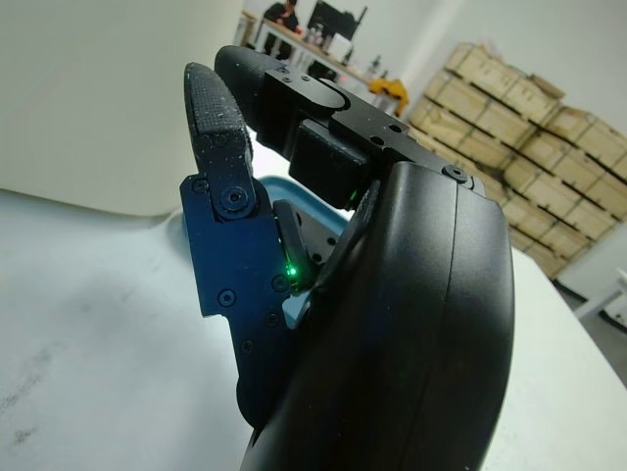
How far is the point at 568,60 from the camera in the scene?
2.314 m

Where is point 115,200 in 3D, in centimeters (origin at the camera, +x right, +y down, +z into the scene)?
(-12.6, -2.0, 19.7)

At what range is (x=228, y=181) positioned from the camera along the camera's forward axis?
0.251ft

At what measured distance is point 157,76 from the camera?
156 millimetres

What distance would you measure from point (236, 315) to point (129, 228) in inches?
6.82

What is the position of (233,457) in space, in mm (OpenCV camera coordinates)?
(-34, 111, 143)

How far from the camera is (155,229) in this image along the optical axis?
21.9 cm

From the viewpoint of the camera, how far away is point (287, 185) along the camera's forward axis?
0.330 metres

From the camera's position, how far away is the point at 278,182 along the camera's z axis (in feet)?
1.073

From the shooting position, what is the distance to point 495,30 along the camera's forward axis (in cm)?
240.6

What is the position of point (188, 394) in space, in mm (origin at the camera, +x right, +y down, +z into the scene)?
(-60, 85, 153)

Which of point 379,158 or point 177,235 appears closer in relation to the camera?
point 379,158

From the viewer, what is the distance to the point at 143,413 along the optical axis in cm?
13.8

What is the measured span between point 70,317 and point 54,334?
10mm

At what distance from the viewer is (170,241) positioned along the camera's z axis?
0.218 m

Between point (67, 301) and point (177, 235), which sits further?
point (177, 235)

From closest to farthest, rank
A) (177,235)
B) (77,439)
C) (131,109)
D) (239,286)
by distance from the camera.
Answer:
(239,286) < (77,439) < (131,109) < (177,235)

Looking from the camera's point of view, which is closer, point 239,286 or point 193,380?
point 239,286

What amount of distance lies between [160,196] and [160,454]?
5.95 inches

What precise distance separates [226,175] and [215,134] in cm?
1.1

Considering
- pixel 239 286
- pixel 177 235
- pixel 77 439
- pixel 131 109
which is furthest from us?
pixel 177 235

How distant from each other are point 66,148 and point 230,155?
0.492 ft

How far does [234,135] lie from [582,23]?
343.5cm
